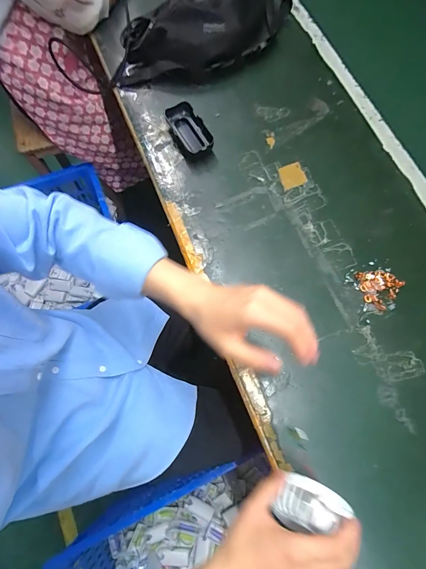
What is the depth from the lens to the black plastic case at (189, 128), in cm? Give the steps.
Edges: (174, 106), (203, 153)
Real span across the line of sight ≈ 10.2 cm
Span in the image = √((203 − 174)² + (153 − 106)²) = 55 px
Focal length ≈ 300 px
Distance = focal length × real span ÷ span in the image = 300 × 10.2 ÷ 55 = 55.6 cm
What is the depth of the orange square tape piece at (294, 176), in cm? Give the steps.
Edges: (280, 181), (304, 171)
Real span across the line of sight ≈ 4.7 cm
Span in the image = √((304 − 280)² + (181 − 171)²) = 26 px
Distance = focal length × real span ÷ span in the image = 300 × 4.7 ÷ 26 = 54.2 cm
